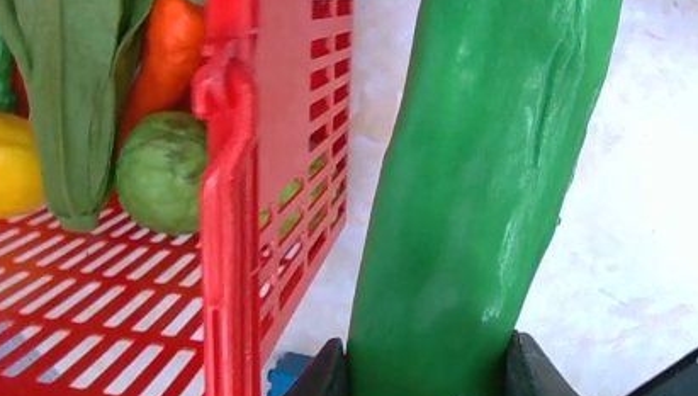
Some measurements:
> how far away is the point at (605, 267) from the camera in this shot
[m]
About 0.442 meters from the camera.
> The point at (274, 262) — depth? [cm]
Somewhere near 31.1 centimeters.
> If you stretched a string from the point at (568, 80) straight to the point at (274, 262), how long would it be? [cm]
It comes to 20.7 centimeters.
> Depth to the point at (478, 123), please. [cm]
It's roughly 12.2 centimeters from the lens.
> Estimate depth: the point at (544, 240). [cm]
Depth: 12.9 centimeters.
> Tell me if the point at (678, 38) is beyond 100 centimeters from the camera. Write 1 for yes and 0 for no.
0
